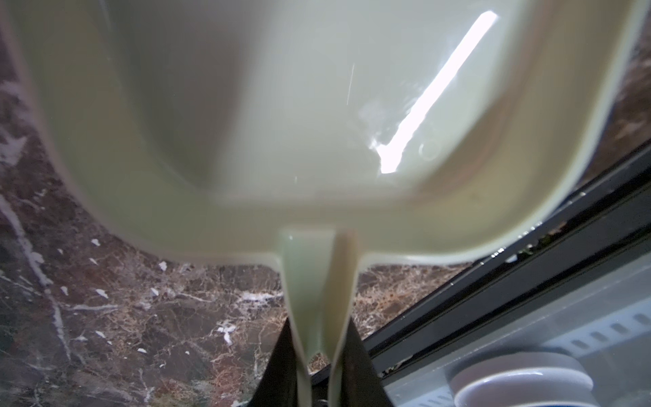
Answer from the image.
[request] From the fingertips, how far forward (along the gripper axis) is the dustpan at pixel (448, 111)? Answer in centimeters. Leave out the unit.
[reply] 0.9
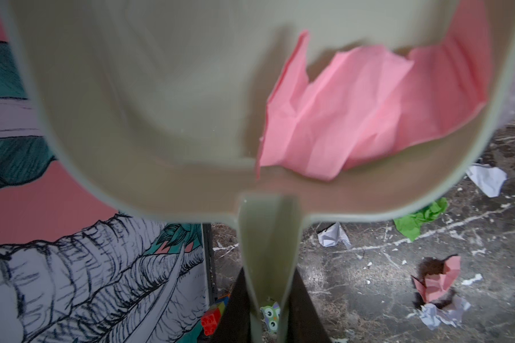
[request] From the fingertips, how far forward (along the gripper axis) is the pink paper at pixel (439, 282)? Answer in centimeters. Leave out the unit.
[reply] 12.7
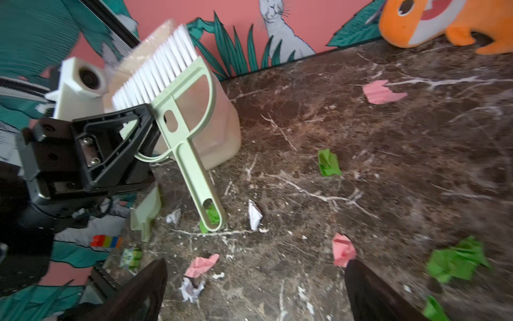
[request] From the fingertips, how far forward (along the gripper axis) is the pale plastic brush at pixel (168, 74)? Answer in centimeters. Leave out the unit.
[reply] 11.9
